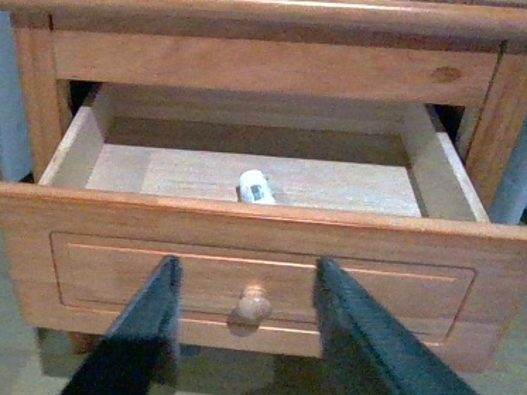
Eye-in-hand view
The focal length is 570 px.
what is distance of the bottle at (x=253, y=186) to the camera
A: 52.2 centimeters
B: 26.6 centimeters
C: 102.4 centimeters
Answer:
A
Is the bottle at (x=253, y=186) left or right of the robot hand?
A: left
B: right
Answer:
B
Say whether the drawer at (x=264, y=229) is less than 50 centimeters from the pincer tips.
A: No
B: Yes
Answer:
B
